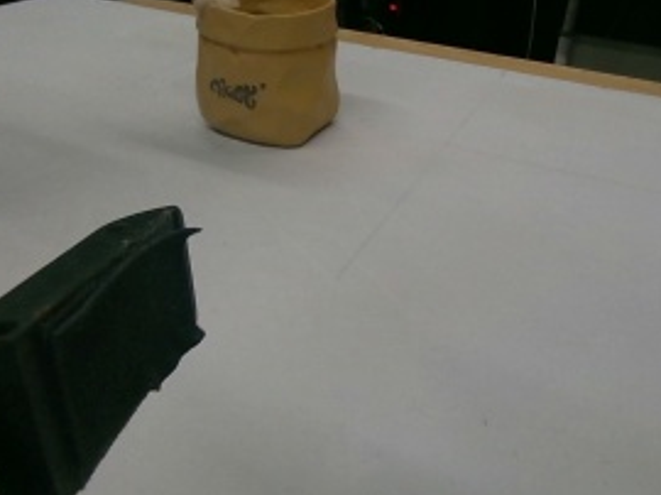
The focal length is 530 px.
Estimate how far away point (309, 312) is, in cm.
20.4
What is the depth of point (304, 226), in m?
0.249
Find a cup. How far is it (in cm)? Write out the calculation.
Position in the image: (263, 64)
Edge pixels: (197, 64), (334, 64)
Size in the image = 334 - 197 = 137 px
Actual size ≈ 7.7 cm
Distance = focal length × actual size / size in the image = 530 × 7.7 / 137 = 29.8 cm
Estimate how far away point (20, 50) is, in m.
0.432
